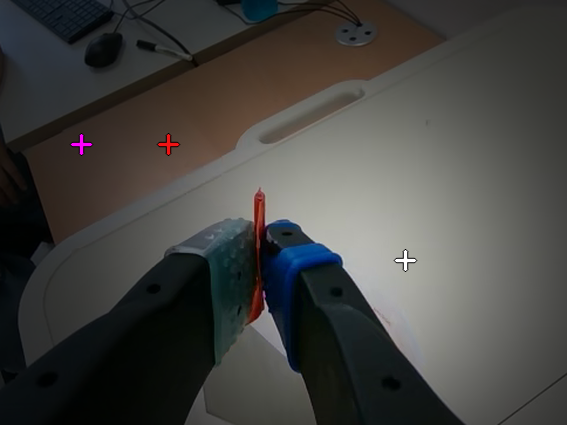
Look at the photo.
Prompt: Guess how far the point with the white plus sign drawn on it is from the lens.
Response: 30.9 cm.

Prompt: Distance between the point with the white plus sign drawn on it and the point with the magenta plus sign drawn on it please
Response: 64.0 cm.

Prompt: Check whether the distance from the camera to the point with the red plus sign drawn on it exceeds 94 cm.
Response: Nope.

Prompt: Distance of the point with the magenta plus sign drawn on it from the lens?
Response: 77.2 cm.

